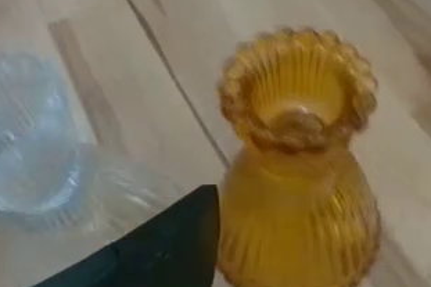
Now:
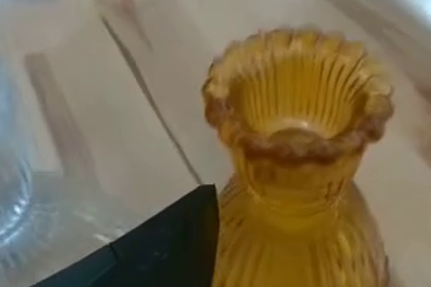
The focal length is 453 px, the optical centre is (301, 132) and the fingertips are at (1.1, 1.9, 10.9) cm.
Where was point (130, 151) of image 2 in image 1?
[153, 118]
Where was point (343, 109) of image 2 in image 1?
[335, 100]
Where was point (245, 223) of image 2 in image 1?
[256, 189]
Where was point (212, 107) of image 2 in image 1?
[226, 103]
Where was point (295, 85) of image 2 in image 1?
[296, 77]
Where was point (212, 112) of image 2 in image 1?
[226, 107]
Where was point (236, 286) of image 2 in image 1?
[248, 239]
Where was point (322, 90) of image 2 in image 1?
[318, 83]
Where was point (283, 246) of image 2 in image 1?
[286, 208]
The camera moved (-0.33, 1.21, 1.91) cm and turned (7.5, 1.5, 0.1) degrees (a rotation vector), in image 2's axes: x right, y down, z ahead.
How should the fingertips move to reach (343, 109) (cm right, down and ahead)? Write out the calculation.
In image 1: (335, 100)
Lens distortion: small
Corrected for the turn = (335, 100) rotated by (-7.5, -1.5, -0.1) degrees = (323, 159)
Disparity in y = 159 - 109 = 50 px
Pixels from centre = 159 - 132 = 27 px
Depth = (focal length * move down - pixels from centre * move ahead) / disparity = (453 * 1.21 - 27 * 1.91) / 50 = (548.13 - 51.57) / 50 = 496.56 / 50 = 9.9 cm
Right of the camera = (x - centre x) * depth / focal length = (343 - 301) * 9.9 / 453 = 0.9 cm
Down from the camera = (y - centre y) * depth / focal length = (109 - 132) * 9.9 / 453 = -0.5 cm
Offset = (right, down, depth) - fingertips = (0.9, -0.5, 9.9) - (1.1, 1.9, 10.9) = (-0.2, -2.4, -1.0) cm
Would the fingertips close on that exact spot? no
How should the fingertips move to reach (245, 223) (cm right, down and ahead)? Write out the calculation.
In image 1: (256, 189)
Lens distortion: small
Corrected for the turn = (256, 189) rotated by (-7.5, -1.5, -0.1) degrees = (243, 251)
Disparity in y = 251 - 223 = 28 px
Pixels from centre = 251 - 132 = 119 px
Depth = (focal length * move down - pixels from centre * move ahead) / disparity = (453 * 1.21 - 119 * 1.91) / 28 = (548.13 - 227.29) / 28 = 320.84 / 28 = 11.5 cm
Right of the camera = (x - centre x) * depth / focal length = (245 - 301) * 11.5 / 453 = -1.4 cm
Down from the camera = (y - centre y) * depth / focal length = (223 - 132) * 11.5 / 453 = 2.3 cm
Offset = (right, down, depth) - fingertips = (-1.4, 2.3, 11.5) - (1.1, 1.9, 10.9) = (-2.5, 0.4, 0.6) cm
Would the fingertips close on that exact spot? maybe
